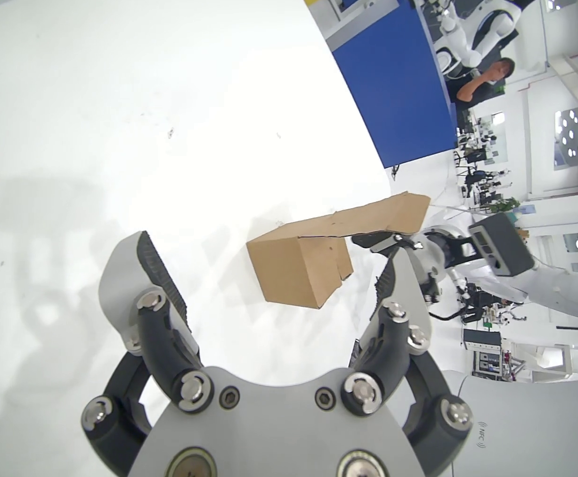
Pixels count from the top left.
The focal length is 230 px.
| more distant of the spot at (498, 333) / the spot at (83, 178) | The spot at (498, 333). |
| depth of the spot at (499, 402) | 360 millimetres. |
| the spot at (414, 36) depth | 750 millimetres. |
| the spot at (387, 282) camera range | 104 millimetres. |
| depth reading for the spot at (101, 169) | 168 millimetres. |
| viewer distance to the spot at (450, 68) | 1794 millimetres. |
| straight-line distance the spot at (101, 169) to the spot at (499, 402) | 641 millimetres. |
